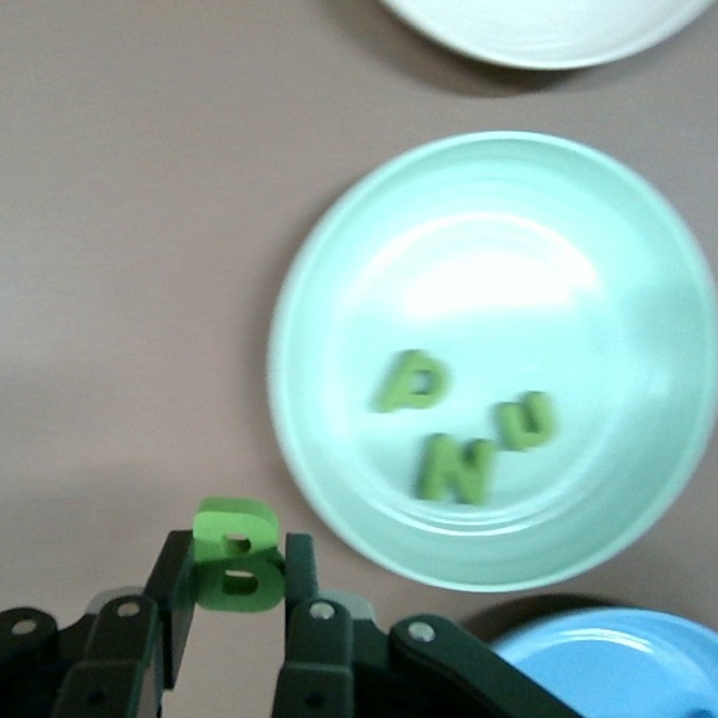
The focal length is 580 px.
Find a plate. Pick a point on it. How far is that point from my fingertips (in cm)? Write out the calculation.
Where the fingertips would meet: at (239, 584), depth ≈ 16.4 cm
Plate: at (495, 347), depth ≈ 26.8 cm
Ahead = object depth - fingertip depth = 26.8 - 16.4 = 10.4 cm
Right of the fingertips ≈ 11.2 cm
Down from the fingertips ≈ -7.0 cm
Straight-line distance = √(ahead² + right² + down²) = √(10.4² + 11.2² + (-7.0)²) = 16.8 cm
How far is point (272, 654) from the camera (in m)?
0.28
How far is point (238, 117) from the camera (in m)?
0.26
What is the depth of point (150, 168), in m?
0.25
